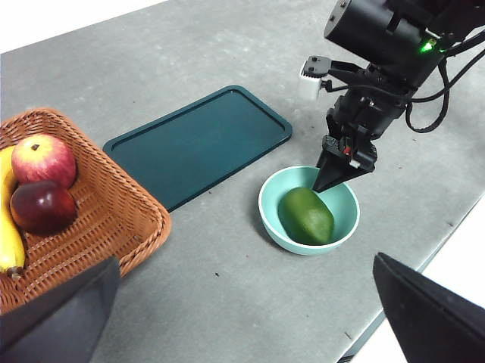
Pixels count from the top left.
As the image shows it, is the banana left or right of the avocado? left
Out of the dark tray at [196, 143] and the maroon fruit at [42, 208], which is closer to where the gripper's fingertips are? the maroon fruit
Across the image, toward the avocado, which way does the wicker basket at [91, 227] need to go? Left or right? right
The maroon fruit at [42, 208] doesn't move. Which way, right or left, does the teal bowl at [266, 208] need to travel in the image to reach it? left
